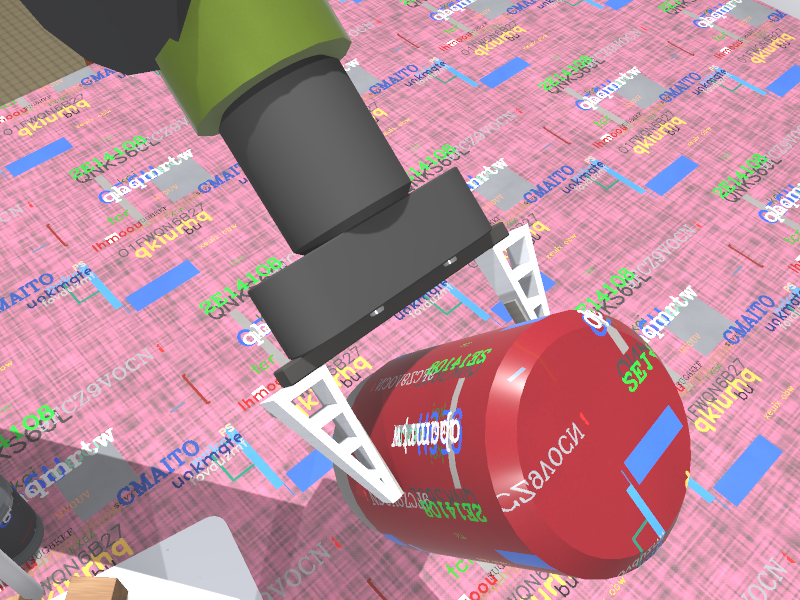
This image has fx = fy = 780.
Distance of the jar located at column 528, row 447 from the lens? 208 mm
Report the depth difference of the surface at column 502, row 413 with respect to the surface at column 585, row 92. -671 mm
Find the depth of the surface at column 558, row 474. 211 mm
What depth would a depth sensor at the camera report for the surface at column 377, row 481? 245 mm
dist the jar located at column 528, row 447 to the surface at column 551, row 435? 9 mm
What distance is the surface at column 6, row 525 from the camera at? 516 mm
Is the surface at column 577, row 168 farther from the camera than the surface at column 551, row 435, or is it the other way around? The surface at column 577, row 168
